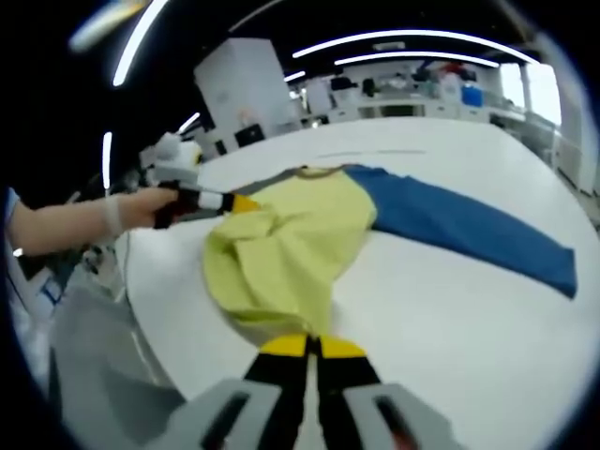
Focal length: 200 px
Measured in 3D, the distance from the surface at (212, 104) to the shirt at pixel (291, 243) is 353.1 centimeters.
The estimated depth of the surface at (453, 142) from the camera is 39.7 centimeters.
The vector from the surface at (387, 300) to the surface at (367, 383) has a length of 10.8 centimeters.
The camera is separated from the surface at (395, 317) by 14.3 centimeters.
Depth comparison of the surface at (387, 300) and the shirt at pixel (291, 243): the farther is the shirt at pixel (291, 243).
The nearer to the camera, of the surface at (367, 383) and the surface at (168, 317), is the surface at (367, 383).
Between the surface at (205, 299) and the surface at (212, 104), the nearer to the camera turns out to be the surface at (205, 299).
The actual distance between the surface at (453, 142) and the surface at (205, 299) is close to 68.2 centimeters.
